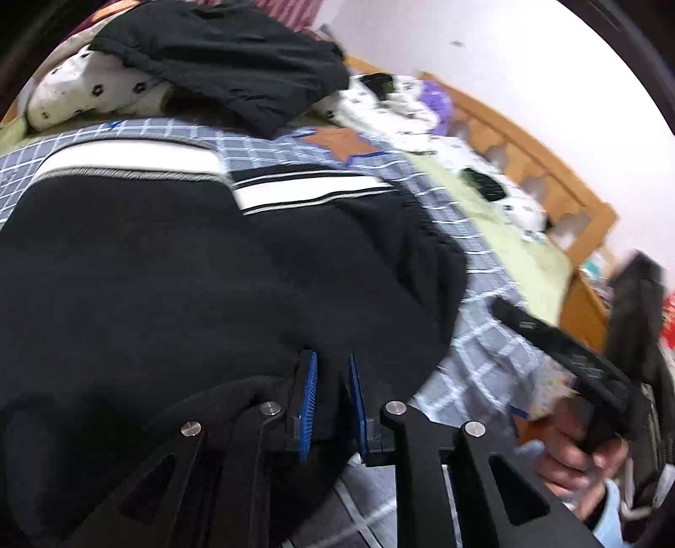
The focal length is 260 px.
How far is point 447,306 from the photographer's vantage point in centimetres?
21.5

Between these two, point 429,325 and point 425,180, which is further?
point 425,180

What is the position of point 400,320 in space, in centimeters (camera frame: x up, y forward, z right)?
(-2.2, 20.2, 5.4)

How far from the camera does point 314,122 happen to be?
55.1 centimetres

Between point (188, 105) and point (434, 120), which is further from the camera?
point (434, 120)

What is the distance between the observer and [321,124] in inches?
22.24

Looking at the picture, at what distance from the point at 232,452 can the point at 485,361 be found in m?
0.254

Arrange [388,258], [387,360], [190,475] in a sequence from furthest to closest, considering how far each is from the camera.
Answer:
1. [388,258]
2. [387,360]
3. [190,475]

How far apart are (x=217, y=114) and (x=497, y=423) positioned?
57.2 centimetres

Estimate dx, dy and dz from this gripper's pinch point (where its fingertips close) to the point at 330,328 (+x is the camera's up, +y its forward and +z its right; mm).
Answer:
(11, 39, -1)

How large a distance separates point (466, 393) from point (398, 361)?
79 mm

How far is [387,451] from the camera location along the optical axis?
2.44 inches

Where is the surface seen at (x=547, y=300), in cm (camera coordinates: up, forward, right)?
(-1.9, 44.9, 49.8)

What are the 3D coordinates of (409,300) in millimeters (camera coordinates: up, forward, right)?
(-7, 217, 66)

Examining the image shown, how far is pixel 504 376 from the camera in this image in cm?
22.4

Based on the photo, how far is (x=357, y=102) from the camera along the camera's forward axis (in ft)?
1.979

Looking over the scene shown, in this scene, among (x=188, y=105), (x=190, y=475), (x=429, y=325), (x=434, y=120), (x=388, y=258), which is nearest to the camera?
(x=190, y=475)

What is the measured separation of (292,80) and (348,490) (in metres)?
0.542

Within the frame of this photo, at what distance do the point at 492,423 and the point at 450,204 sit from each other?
0.393 meters

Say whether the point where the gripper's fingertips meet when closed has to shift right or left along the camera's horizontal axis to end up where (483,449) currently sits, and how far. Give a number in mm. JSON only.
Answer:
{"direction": "right", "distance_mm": 41}

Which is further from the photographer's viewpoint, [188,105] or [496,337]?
[188,105]

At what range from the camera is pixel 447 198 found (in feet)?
1.435

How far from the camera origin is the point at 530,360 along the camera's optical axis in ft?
0.819

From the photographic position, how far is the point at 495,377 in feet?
0.714

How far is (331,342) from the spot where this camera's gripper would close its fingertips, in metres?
0.032

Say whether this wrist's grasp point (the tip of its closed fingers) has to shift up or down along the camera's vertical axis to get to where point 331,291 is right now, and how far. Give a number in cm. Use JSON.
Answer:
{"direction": "up", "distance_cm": 3.5}

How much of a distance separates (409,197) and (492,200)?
702 mm
